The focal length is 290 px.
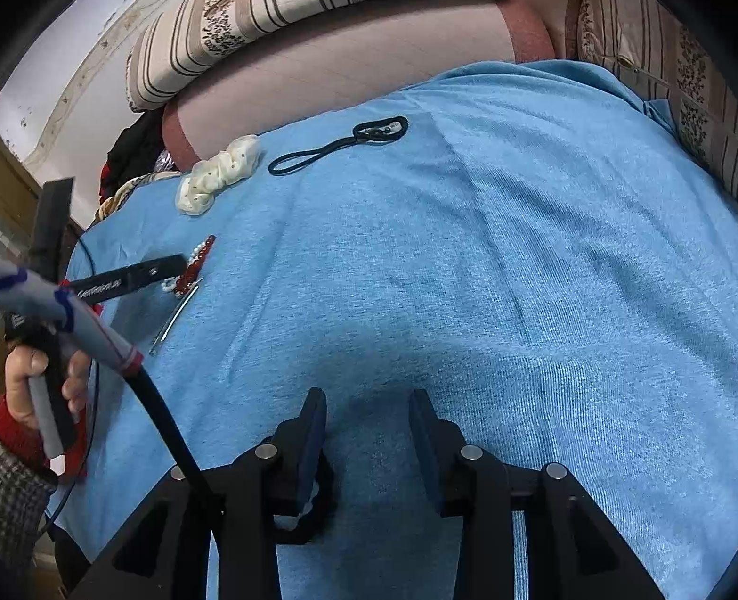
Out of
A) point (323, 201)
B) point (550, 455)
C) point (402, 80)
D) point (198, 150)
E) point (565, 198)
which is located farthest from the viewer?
point (198, 150)

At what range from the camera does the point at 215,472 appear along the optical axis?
2.37 inches

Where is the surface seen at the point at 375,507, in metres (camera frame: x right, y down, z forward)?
(0.003, 0.091, 0.104)

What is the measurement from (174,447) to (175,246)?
324 mm

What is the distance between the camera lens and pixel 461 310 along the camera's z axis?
144 millimetres

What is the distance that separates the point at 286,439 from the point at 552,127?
0.315 metres

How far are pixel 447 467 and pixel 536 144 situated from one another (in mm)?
243

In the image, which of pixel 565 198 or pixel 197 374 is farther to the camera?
pixel 197 374

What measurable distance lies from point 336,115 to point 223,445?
41.6cm

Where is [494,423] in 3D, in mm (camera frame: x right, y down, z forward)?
(55, 52, 109)

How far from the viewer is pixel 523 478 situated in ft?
0.209

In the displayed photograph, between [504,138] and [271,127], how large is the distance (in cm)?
41.6

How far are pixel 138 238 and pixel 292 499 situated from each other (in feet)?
1.684

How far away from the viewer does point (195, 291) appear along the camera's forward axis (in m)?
0.222

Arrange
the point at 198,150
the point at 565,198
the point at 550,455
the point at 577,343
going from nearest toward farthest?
the point at 550,455, the point at 577,343, the point at 565,198, the point at 198,150

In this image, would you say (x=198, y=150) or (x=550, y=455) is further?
(x=198, y=150)

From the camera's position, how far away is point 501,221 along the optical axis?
0.159 m

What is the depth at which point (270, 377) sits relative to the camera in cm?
15.7

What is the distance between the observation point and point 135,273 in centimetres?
16.3

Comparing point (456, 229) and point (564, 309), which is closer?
point (564, 309)

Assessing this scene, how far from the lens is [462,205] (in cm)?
17.7

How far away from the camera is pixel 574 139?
18.2 centimetres

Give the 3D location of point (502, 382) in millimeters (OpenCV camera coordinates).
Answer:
(60, 36, 117)
